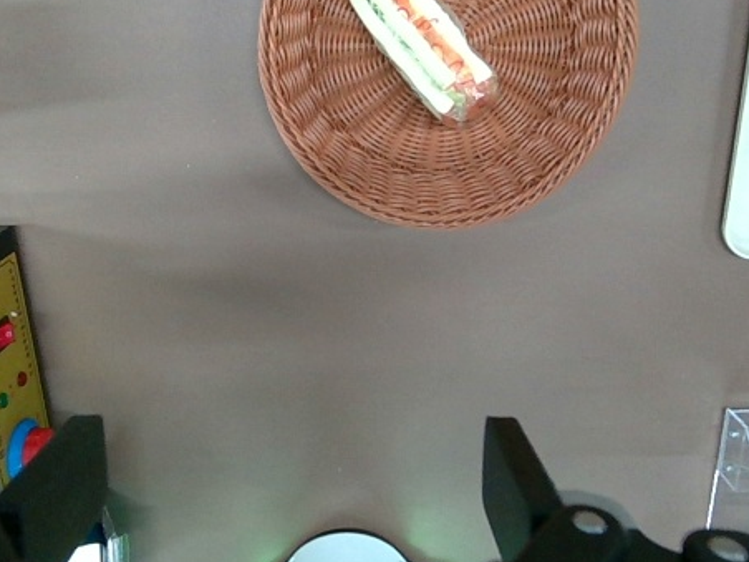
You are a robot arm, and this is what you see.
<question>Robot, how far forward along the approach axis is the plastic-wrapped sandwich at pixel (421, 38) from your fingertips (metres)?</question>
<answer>0.319 metres</answer>
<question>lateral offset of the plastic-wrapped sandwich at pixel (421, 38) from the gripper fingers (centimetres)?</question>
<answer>right: 6.7 centimetres</answer>
